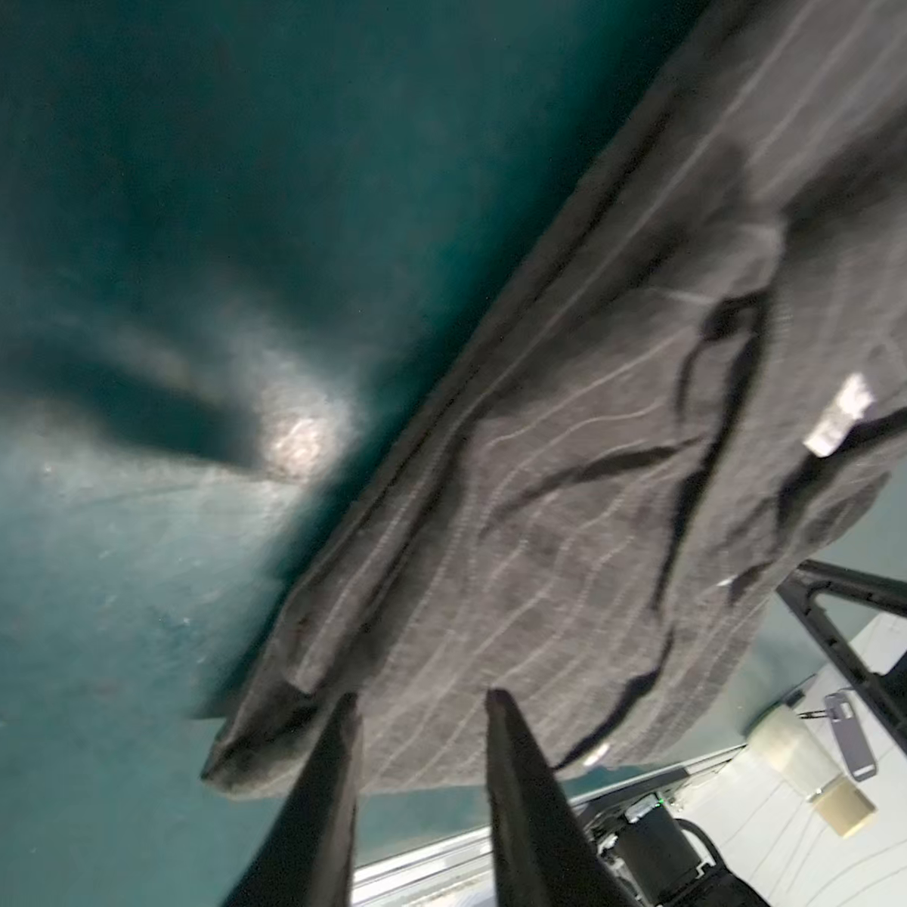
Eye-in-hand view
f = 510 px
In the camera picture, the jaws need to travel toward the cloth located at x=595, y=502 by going up.
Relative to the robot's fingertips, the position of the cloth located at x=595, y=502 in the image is higher.
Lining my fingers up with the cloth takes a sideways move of 3.9 cm right.
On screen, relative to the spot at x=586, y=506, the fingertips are lower.
